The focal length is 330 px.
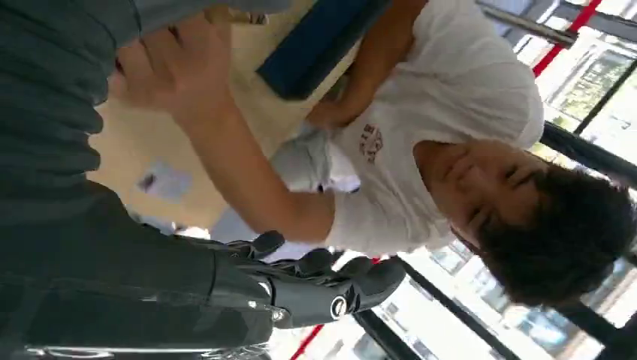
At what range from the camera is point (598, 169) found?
8.846 ft

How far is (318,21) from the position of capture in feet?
1.67

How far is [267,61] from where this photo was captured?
1.654ft

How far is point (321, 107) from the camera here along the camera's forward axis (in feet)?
2.42

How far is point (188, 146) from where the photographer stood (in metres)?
0.49

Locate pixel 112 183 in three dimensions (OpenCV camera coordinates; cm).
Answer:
(-27.9, 0.1, 43.5)

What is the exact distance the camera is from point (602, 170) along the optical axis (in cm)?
267.1

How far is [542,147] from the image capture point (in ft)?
9.49

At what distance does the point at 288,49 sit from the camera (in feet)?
1.66

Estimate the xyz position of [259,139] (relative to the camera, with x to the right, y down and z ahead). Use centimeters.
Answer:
(-11.1, -8.1, 60.2)

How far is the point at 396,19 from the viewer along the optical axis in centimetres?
58.1
